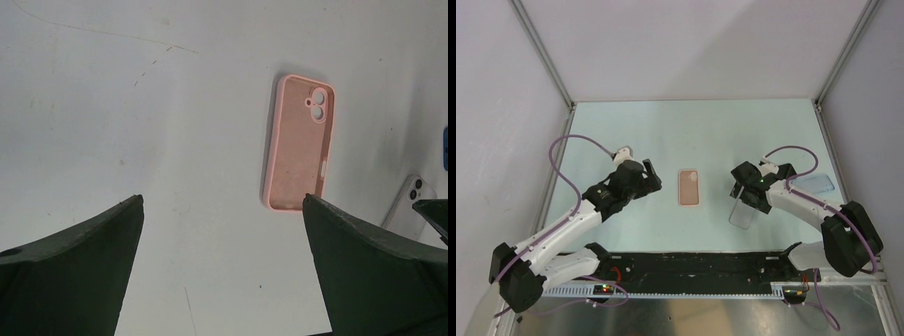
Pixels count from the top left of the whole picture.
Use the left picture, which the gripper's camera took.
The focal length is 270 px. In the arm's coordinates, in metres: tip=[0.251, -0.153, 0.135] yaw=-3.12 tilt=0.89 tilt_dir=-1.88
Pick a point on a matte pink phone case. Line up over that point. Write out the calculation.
Matte pink phone case: pixel (299, 147)
Spot straight below the gripper: (175, 178)
Offset right in the picture ~ 0.144 m
Offset up in the picture ~ 0.029 m
Picture right, in the arm's axes = (cos(yaw), sin(yaw)) = (cos(-3.12), sin(-3.12)) = (-1.000, -0.022)
Picture up, in the arm's axes = (-sin(yaw), cos(yaw)) = (0.022, -1.000)
Move = offset right * picture right + offset up * picture up = 0.144 * (-1.000, -0.022) + 0.029 * (0.022, -1.000) = (-0.143, -0.032) m
New position = tip + move = (0.251, -0.153) + (-0.143, -0.032) = (0.108, -0.185) m
Length of the move = sqrt((-0.143)**2 + (-0.032)**2) = 0.147 m
Lined up before moving (within 0.02 m)? 0.147 >= 0.02, so no
